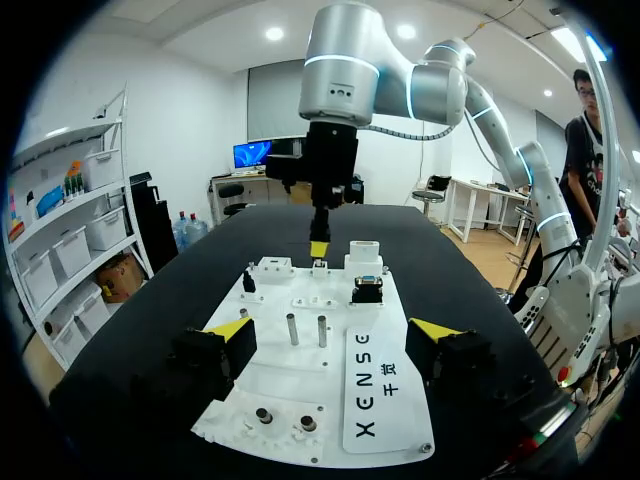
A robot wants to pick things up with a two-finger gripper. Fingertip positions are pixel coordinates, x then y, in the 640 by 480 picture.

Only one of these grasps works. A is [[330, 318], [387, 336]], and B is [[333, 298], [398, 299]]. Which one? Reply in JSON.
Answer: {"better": "B", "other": "misses"}

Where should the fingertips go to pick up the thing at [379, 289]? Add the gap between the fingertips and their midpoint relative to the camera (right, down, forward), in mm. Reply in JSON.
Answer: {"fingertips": [[346, 296], [385, 299]], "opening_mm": 51, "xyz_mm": [47, 69, 263]}

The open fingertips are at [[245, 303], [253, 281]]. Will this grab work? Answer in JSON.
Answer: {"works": true}

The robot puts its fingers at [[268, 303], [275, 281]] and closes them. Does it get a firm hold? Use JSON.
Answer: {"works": false, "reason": "misses"}

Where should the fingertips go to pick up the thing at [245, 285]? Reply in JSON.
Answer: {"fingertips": [[245, 302], [255, 281]]}

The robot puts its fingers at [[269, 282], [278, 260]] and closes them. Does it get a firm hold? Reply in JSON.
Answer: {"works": true}

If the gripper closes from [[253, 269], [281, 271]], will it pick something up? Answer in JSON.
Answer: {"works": false, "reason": "finger_hits_object"}

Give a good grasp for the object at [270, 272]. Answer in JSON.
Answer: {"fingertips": [[256, 267], [299, 268]]}

